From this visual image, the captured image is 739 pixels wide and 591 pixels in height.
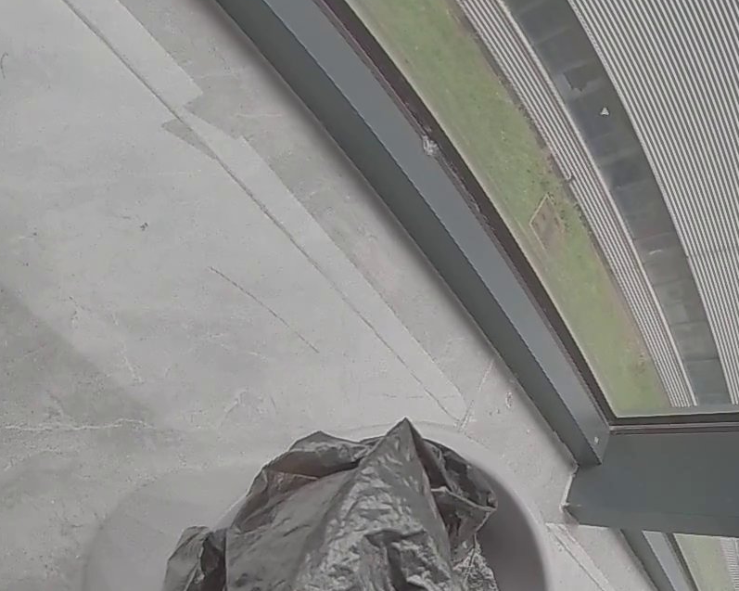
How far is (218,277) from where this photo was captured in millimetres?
396

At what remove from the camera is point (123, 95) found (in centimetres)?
37.9

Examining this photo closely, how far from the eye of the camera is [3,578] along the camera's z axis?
237 millimetres

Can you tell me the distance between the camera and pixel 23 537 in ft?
0.834

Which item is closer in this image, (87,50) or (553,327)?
(87,50)

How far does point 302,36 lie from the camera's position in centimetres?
45.1

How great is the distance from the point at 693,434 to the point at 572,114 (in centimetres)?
47.3

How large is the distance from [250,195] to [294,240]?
0.183ft

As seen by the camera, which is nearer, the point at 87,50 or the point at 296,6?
the point at 87,50

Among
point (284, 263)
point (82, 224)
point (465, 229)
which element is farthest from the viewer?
point (465, 229)

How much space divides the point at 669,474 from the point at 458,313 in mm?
380

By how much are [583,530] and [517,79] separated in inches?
25.85

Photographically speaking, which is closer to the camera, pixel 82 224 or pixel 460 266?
pixel 82 224

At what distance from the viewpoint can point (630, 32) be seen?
37.5 centimetres

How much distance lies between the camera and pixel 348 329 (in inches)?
18.38

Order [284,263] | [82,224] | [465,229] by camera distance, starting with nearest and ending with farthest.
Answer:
[82,224]
[284,263]
[465,229]

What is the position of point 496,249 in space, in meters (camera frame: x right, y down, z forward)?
(0.148, -0.058, 0.568)

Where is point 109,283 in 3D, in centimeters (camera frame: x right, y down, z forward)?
(-18.9, -1.6, 34.1)

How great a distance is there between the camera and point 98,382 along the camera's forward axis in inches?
12.49

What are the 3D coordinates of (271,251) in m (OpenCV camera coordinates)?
(-0.086, -0.040, 0.434)

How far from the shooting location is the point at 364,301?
0.488m

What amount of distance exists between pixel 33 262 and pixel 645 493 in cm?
73.2

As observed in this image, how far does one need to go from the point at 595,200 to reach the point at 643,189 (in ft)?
0.174
